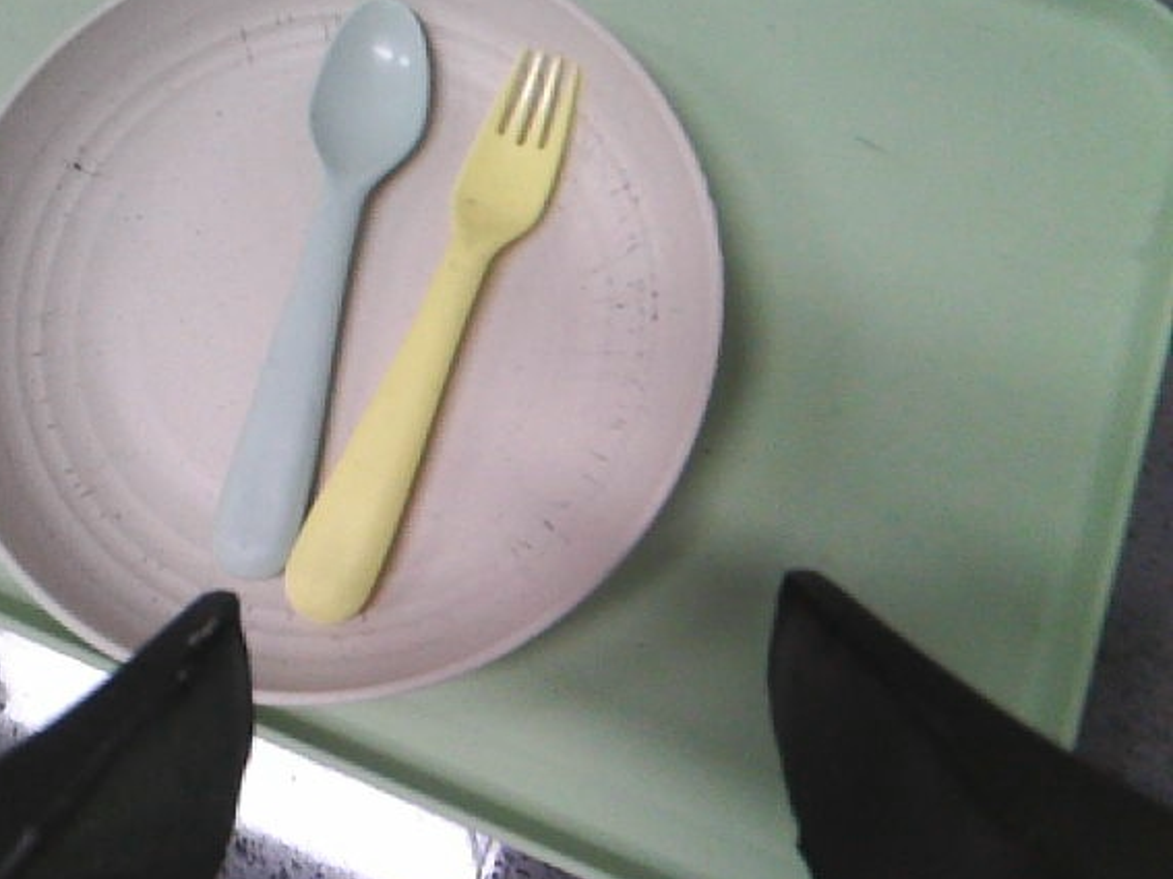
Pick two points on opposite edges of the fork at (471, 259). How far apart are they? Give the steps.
Actual size ~ 16.2 cm
Opposite edges: (311, 619), (561, 58)
Size in the image = sqrt((561 - 311)**2 + (619 - 58)**2) = 614 px
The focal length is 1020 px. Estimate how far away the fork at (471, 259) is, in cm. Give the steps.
Distance = focal length * actual size / size in the image = 1020 * 16.2 / 614 = 26.9 cm
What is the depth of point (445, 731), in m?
0.255
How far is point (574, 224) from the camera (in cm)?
28.0
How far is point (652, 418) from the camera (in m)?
0.255
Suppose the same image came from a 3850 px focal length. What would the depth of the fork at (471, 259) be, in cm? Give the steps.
Distance = focal length * actual size / size in the image = 3850 * 16.2 / 614 = 101.6 cm
